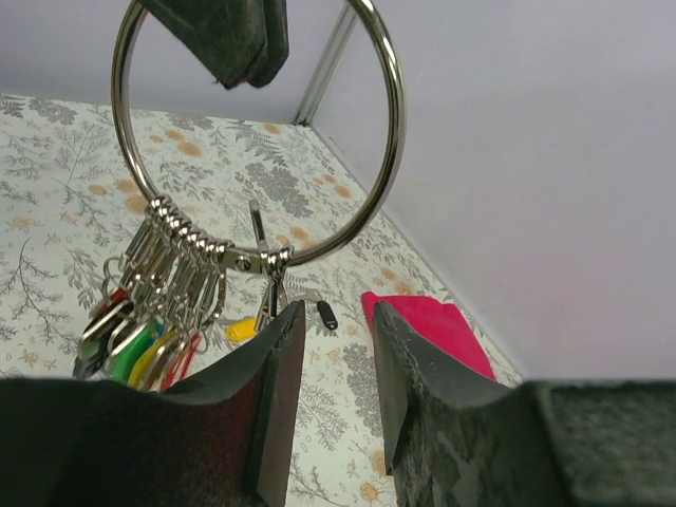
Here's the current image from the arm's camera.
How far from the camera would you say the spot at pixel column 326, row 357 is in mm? ~534 mm.
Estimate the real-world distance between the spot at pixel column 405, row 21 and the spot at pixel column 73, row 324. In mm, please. ~768 mm.
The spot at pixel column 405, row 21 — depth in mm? ~803 mm.
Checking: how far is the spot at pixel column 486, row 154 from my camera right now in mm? ~724 mm.
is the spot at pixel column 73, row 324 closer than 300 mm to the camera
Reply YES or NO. NO.
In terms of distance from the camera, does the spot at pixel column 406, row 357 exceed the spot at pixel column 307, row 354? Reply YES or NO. NO.
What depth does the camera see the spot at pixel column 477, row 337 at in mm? ~721 mm.
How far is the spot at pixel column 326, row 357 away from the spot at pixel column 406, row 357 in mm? ~455 mm.
